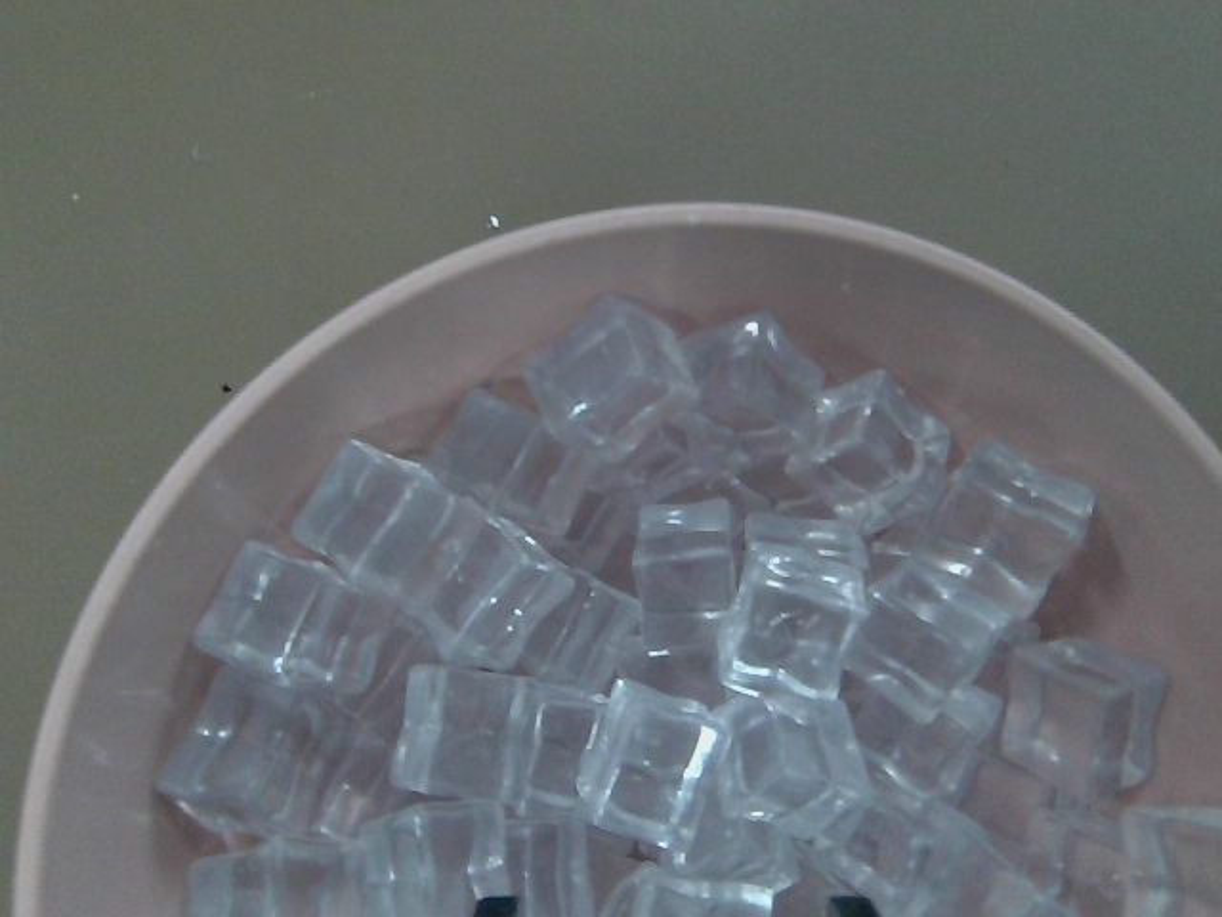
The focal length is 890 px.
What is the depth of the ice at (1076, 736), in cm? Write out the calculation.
True size ≈ 2.9 cm
Opposite edges: (1067, 791), (1093, 642)
Apparent size = √((1093 - 1067)² + (791 - 642)²) = 151 px
Distance from the camera = focal length × true size / apparent size = 890 × 2.9 / 151 = 17.1 cm
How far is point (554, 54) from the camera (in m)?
0.24
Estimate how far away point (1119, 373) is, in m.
0.14
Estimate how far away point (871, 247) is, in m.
0.14
